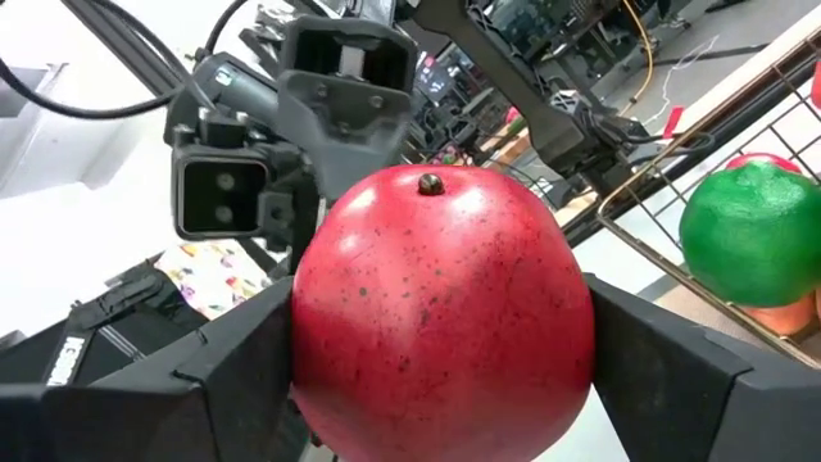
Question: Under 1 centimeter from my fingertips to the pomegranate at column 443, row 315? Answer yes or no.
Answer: no

